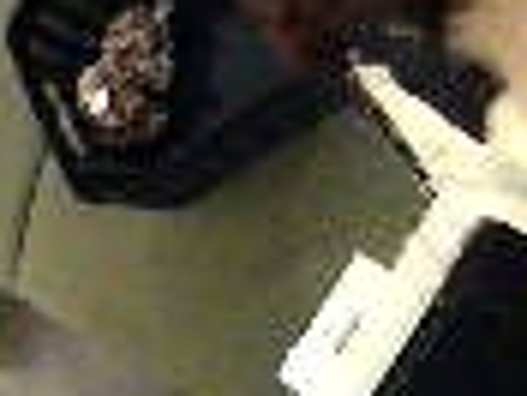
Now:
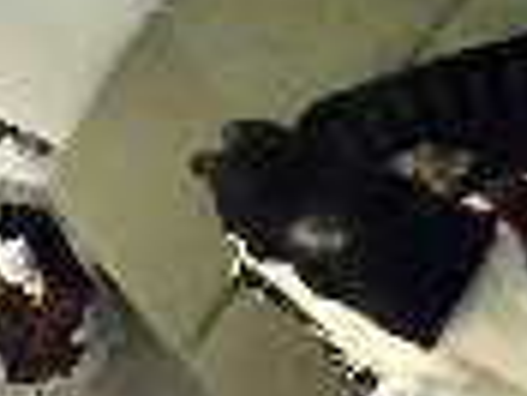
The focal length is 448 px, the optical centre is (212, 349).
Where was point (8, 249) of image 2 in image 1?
out of view
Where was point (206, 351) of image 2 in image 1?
[25, 271]
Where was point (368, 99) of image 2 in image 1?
out of view
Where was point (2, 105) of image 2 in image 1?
out of view
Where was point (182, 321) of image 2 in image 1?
out of view
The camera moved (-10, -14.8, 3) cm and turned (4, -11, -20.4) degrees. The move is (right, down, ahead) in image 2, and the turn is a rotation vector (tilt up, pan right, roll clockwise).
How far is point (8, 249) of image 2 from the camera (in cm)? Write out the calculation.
Match in image 1: out of view, so can't triangulate
Depth by eye ≈ 127.1 cm
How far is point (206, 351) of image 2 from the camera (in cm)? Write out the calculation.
Match in image 1: (25, 271)
Lens distortion: too large to triangulate
Depth by eye ≈ 68.0 cm
